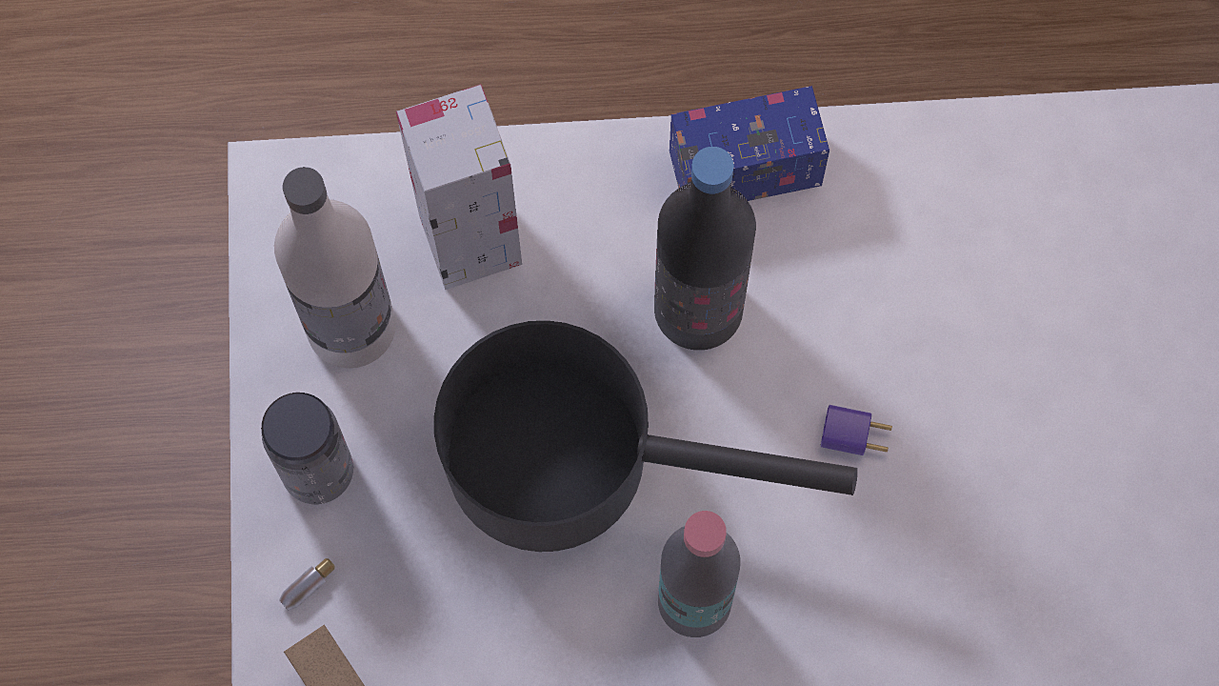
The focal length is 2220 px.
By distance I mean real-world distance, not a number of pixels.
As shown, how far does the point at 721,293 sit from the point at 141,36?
1492 millimetres

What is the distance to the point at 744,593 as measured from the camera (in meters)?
1.803

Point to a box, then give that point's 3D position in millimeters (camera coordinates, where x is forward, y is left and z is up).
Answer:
[462,186], at (1701, 113, 120)

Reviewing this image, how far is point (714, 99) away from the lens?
296.5cm

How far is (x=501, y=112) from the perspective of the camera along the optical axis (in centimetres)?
296.0

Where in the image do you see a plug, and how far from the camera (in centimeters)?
[849, 431], 182.7 centimeters

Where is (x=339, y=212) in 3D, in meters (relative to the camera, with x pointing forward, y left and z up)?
(1.665, 0.203, 0.098)

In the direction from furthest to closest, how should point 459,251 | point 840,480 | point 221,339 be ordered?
1. point 221,339
2. point 459,251
3. point 840,480

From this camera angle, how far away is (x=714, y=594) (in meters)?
1.657

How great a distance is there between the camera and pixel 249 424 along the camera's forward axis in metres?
1.851

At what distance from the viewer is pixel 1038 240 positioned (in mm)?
1902

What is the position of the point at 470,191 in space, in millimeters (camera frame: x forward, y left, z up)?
(1715, 107, 118)

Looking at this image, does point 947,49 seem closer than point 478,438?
No

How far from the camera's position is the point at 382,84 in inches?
117.10

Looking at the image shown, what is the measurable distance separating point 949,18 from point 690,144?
125.0 cm

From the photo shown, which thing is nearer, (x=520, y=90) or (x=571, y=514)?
(x=571, y=514)

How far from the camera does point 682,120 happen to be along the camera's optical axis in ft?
6.089

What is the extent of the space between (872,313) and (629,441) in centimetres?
23.6

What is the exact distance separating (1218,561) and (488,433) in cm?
60.8
